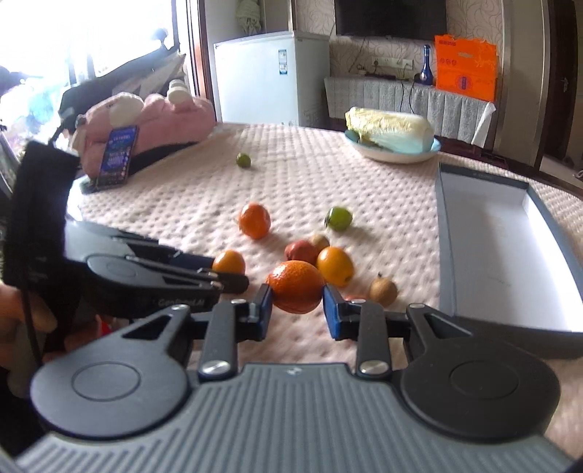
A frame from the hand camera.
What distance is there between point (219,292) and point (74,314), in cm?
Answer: about 10.0 centimeters
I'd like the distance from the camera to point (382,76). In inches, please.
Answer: about 72.3 inches
